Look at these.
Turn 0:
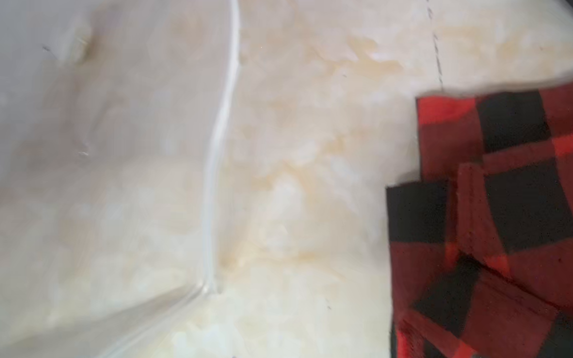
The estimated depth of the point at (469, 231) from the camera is 16.0 centimetres.
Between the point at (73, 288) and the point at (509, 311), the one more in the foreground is the point at (509, 311).
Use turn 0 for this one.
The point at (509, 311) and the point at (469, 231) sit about 4.1 centimetres from each other.
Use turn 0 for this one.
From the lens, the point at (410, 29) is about 24.3 centimetres away.
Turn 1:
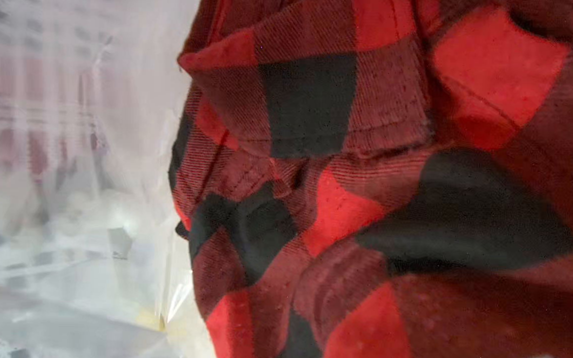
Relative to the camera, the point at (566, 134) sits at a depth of 6.0 centimetres.
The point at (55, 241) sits 49.1 centimetres from the camera.
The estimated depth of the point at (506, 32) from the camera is 6.8 centimetres.
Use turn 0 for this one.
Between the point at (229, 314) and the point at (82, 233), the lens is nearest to the point at (229, 314).
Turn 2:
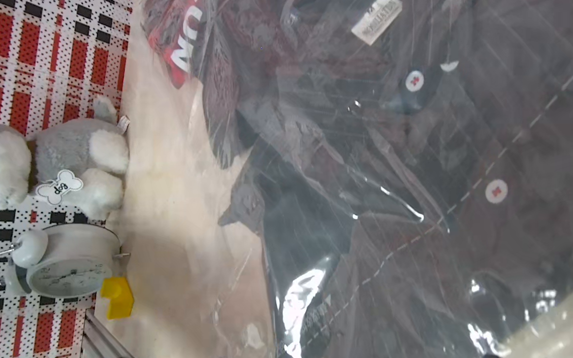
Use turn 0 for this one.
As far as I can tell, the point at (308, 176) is 24.3 centimetres from the camera.
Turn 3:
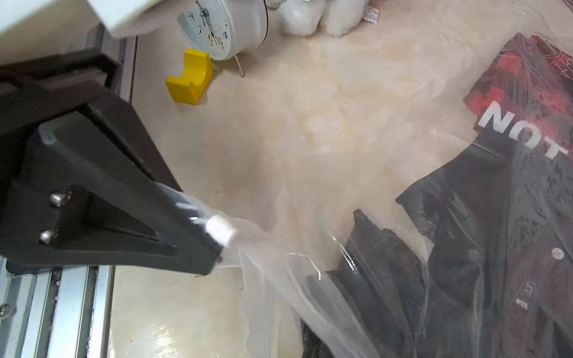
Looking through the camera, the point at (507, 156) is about 36.1 centimetres away.
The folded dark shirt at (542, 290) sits 26.4 centimetres from the camera.
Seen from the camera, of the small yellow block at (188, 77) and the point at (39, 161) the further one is the small yellow block at (188, 77).
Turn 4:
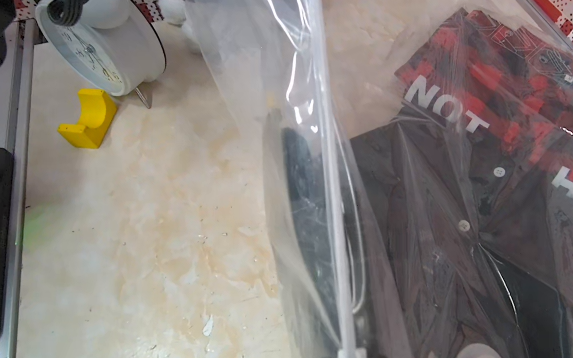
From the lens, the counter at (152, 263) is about 35.9 centimetres away.
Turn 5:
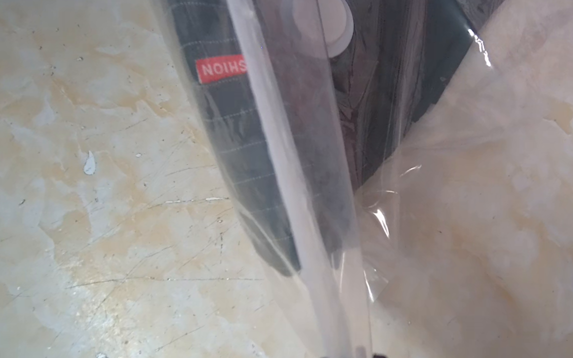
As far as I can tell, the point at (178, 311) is 24.6 centimetres from the camera.
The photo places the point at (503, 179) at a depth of 25.9 centimetres.
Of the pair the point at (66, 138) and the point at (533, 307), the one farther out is the point at (66, 138).
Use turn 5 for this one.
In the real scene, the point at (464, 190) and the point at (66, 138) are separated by 31.3 centimetres, point to point.
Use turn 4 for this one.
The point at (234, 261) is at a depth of 34.9 centimetres.
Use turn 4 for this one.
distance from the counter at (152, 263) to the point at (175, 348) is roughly 8.2 centimetres
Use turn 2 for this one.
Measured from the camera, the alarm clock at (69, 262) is 54.6 centimetres away.
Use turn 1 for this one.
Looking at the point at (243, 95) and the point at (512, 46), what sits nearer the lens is the point at (512, 46).
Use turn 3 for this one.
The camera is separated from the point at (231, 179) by 39.4 centimetres.
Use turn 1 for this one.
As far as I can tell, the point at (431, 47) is 8.5 centimetres from the camera.
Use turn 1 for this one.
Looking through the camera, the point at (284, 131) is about 12.5 centimetres away.
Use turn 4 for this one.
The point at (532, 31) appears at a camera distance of 47.6 centimetres.
